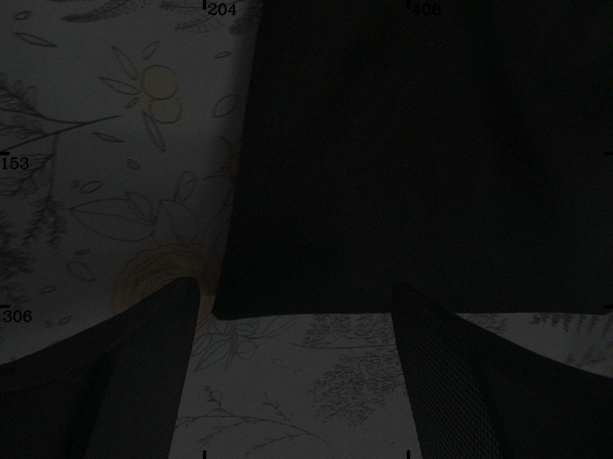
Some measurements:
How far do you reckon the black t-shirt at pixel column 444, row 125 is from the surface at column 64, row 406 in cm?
16.5 cm.

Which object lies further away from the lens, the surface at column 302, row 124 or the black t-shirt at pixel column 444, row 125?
The black t-shirt at pixel column 444, row 125.

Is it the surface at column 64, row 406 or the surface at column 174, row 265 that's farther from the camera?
The surface at column 174, row 265.

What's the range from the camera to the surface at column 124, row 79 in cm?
13.2 cm.

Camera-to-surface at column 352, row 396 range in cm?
22.2 cm.

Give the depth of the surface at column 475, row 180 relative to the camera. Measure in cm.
20.3 cm.

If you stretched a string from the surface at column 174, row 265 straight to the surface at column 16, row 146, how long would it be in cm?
6.0 cm.

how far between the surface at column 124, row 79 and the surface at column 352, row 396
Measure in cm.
17.2 cm.

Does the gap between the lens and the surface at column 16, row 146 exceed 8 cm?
Yes.

